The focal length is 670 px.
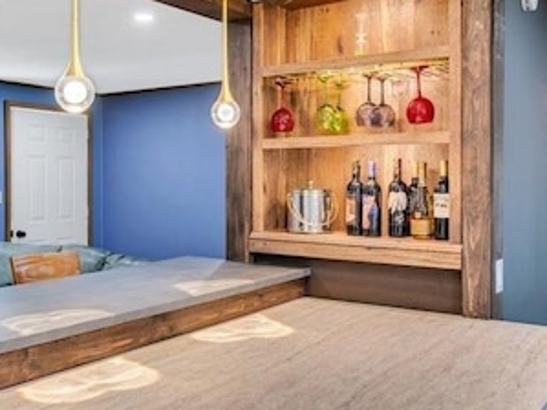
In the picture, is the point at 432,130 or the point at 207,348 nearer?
the point at 207,348

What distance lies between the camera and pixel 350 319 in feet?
7.81

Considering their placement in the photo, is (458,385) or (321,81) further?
(321,81)

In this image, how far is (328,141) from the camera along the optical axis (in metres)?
2.77

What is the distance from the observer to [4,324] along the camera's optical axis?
5.60ft

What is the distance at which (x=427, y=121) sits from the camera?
8.83 feet

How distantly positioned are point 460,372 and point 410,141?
3.40 ft

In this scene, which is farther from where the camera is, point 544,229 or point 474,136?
point 544,229

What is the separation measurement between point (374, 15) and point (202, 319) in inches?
58.6

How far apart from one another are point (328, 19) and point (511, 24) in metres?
0.75

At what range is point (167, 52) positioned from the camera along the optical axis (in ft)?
15.8

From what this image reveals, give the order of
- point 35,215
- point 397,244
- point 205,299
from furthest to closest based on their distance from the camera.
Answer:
point 35,215 → point 397,244 → point 205,299

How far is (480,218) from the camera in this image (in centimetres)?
248

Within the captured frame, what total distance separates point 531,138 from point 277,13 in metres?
1.25

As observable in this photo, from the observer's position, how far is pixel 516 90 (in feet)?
9.04

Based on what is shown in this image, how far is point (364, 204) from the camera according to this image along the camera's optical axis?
2834mm

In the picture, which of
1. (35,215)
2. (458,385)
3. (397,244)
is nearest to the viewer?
(458,385)

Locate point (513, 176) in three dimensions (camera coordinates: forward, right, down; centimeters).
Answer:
(272, 94, -11)

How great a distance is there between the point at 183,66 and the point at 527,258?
3373mm

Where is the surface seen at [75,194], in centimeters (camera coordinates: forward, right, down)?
(688, -207, -11)

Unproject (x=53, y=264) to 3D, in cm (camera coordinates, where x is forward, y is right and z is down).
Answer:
(312, -104, 28)

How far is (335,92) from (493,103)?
2.42 feet

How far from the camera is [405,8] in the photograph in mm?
2777
